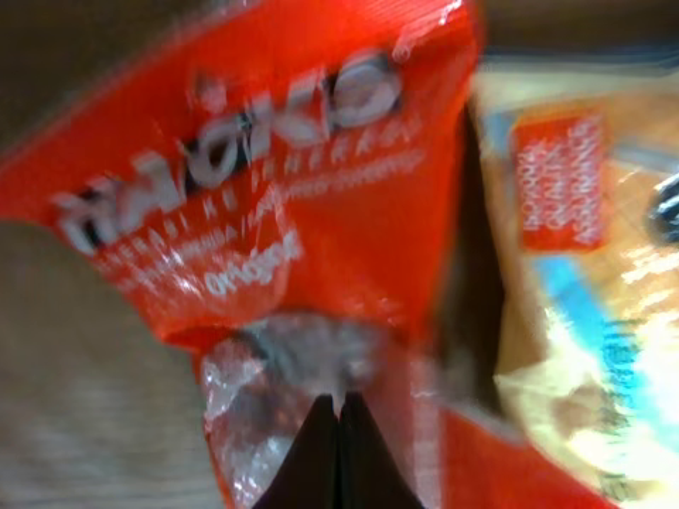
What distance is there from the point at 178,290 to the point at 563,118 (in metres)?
0.115

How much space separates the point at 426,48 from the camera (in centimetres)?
11.7

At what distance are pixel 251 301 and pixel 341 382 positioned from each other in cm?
3.8

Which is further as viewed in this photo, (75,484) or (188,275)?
(75,484)

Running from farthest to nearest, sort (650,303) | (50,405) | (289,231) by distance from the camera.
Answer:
(50,405) → (289,231) → (650,303)

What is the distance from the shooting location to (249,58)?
127 mm

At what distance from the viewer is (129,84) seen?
135mm

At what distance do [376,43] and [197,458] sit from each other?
15.3cm

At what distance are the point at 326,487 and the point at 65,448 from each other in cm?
16.1

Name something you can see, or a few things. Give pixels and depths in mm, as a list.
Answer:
- red packet (286, 184): 129 mm

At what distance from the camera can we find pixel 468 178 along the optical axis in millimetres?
129

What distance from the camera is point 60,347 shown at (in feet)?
0.541

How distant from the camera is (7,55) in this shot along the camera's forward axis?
14.0cm

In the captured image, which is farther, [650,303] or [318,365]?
[318,365]

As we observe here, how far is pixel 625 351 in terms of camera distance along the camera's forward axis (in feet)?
0.347

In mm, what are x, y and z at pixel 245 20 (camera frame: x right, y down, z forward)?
(-26, -64, 125)

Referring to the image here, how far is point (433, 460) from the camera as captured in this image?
5.91 inches

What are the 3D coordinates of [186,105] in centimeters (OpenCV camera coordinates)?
(-4.4, -4.3, 13.2)
